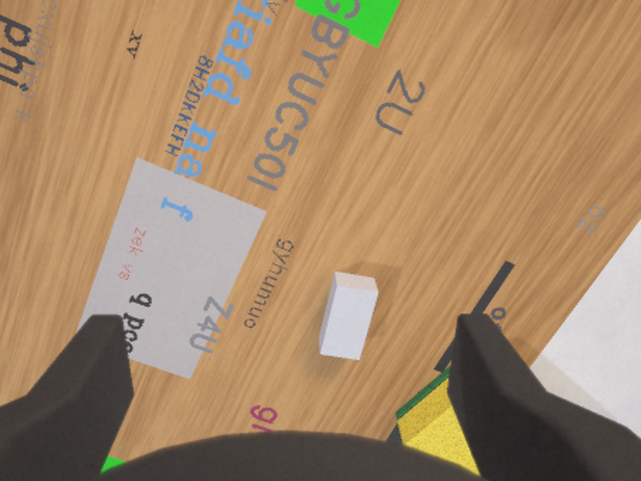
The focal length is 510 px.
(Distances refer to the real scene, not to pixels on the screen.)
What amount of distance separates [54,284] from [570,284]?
27.2 centimetres

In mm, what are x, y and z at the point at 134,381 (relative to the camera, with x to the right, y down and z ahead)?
(-105, 80, 291)

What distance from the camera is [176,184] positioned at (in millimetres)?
246

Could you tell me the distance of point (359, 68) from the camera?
0.229m

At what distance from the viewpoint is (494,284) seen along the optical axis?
277mm

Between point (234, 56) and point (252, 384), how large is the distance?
7.02 inches

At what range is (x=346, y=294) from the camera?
0.845 feet

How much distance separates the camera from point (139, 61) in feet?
0.732

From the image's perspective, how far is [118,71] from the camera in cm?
22.4

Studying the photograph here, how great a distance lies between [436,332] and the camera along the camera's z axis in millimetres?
288

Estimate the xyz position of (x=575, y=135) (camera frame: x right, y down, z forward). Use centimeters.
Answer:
(12.1, -5.0, 24.7)

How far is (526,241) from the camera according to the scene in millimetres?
268

